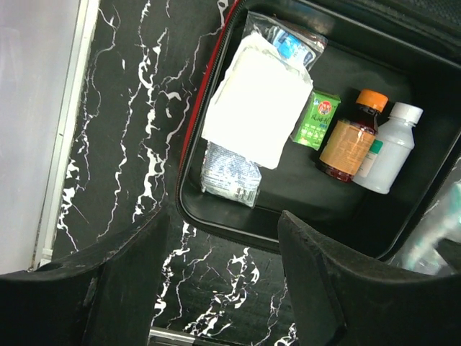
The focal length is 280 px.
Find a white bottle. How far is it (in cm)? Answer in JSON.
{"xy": [391, 148], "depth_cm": 30.7}
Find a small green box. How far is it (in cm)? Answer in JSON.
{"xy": [310, 132], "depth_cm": 31.3}
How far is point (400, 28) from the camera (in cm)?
22.9
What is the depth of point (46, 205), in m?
0.354
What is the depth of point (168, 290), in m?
0.412
